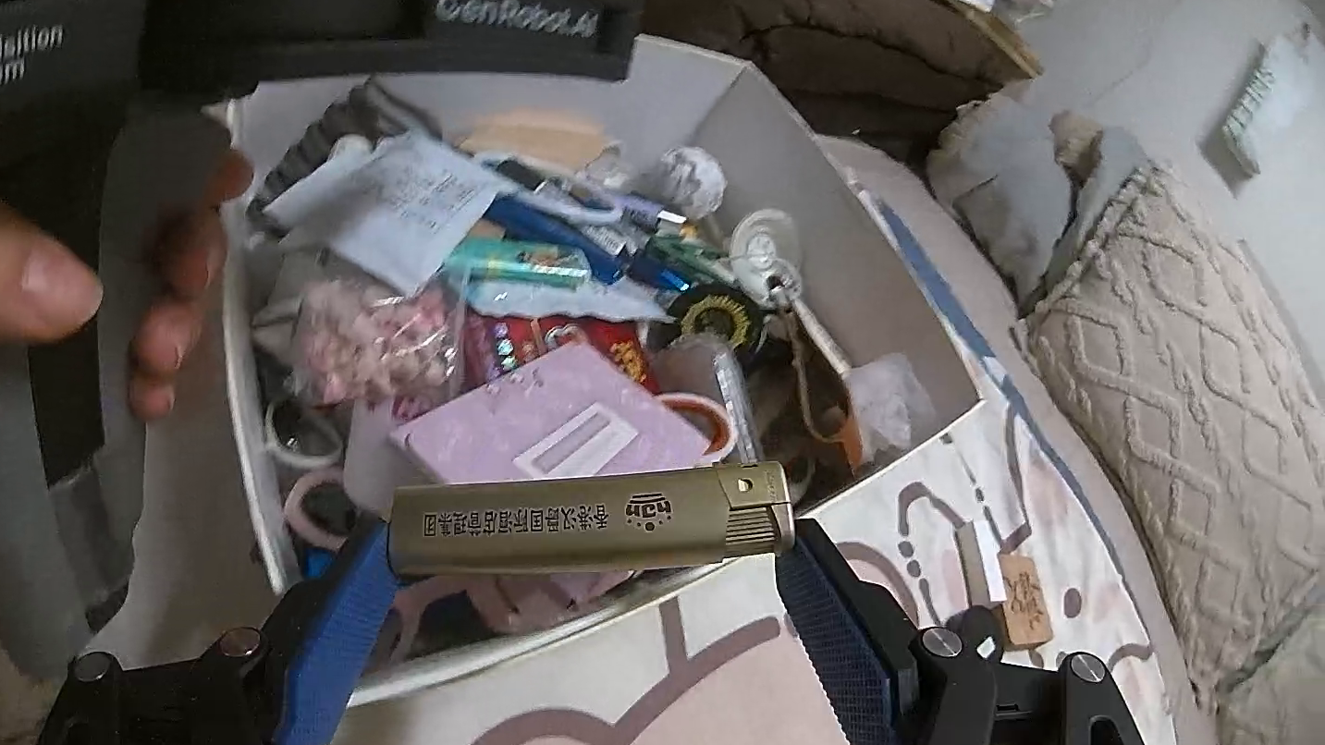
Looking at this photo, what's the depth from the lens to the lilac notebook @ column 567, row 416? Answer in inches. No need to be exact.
~7 inches.
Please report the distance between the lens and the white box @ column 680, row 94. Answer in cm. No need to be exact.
~34 centimetres.
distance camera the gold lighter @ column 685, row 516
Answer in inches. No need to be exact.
~4 inches.
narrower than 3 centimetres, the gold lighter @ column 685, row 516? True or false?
True.
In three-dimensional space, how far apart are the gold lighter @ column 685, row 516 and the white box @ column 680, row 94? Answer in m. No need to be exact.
~0.31 metres.
